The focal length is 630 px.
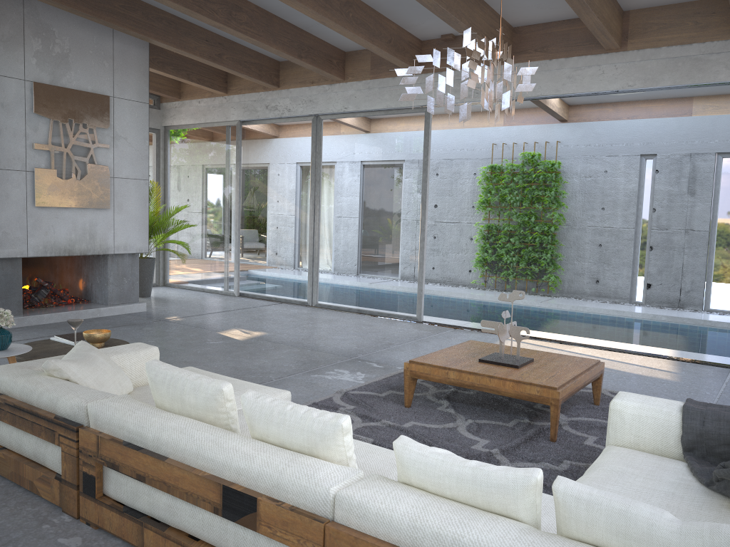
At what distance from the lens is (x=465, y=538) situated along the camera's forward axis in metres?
1.72

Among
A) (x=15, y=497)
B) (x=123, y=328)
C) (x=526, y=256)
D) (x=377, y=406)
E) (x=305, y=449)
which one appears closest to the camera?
(x=305, y=449)

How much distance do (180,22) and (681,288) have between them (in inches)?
331

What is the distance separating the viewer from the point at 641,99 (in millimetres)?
10370

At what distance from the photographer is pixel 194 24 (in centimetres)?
781

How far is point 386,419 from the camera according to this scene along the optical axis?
4.21 meters

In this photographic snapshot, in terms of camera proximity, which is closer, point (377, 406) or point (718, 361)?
point (377, 406)

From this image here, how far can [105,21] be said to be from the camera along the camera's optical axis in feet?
22.5

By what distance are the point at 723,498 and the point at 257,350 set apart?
14.7 ft

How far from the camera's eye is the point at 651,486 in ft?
8.39

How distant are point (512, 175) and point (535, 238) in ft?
4.02

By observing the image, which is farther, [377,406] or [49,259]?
[49,259]

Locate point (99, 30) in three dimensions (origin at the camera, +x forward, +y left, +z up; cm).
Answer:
(745, 313, 287)

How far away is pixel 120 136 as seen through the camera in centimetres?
779

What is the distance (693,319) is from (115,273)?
26.4 ft

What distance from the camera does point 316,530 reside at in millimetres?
1968

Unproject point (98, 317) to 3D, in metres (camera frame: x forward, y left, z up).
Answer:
(7.74, 3.27, -0.54)

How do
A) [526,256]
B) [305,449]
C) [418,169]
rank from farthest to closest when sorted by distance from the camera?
[526,256], [418,169], [305,449]

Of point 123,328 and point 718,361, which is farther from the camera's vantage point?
point 123,328

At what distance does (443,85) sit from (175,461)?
8.27 ft

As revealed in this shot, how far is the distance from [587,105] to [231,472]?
10.4 metres

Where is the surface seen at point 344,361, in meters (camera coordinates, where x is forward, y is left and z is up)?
(5.87, 0.19, -0.82)

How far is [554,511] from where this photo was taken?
2.31 meters
